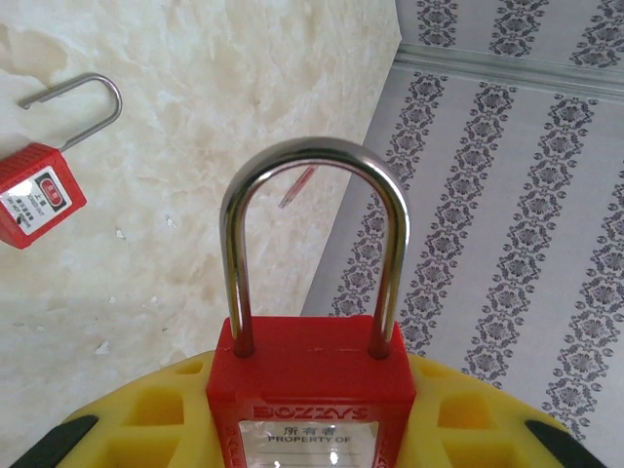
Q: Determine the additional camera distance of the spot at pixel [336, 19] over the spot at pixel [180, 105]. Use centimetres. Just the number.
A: 19.0
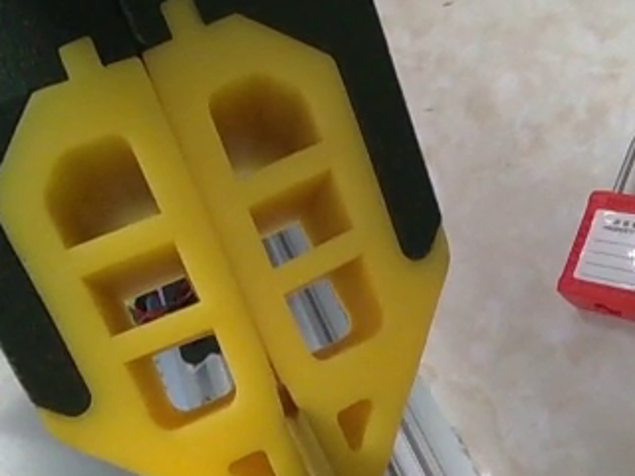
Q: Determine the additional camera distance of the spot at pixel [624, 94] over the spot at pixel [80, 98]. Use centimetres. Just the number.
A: 26.8
